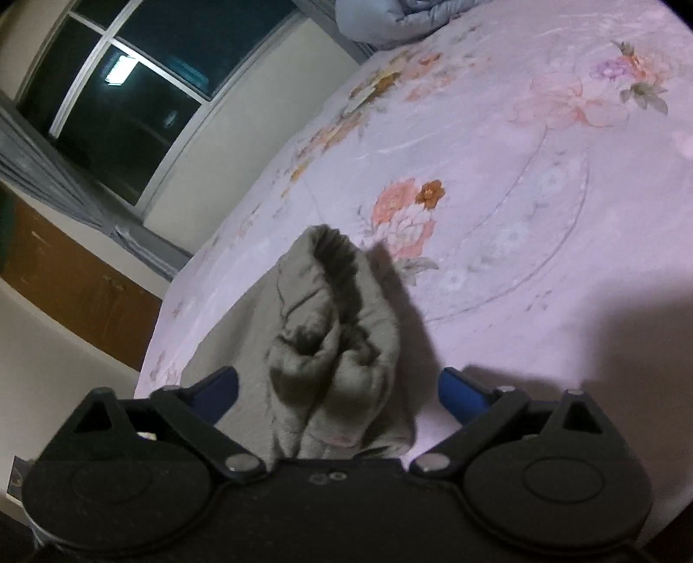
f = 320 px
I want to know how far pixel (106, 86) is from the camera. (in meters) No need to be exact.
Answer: about 1.24 m
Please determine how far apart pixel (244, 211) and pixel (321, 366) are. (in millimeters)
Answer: about 910 mm
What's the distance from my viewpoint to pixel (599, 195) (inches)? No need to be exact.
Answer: about 5 in
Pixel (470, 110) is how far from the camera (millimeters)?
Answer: about 288 mm
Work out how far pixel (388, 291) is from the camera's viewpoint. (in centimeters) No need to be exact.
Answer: about 24 cm
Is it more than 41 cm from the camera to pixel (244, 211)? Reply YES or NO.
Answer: YES
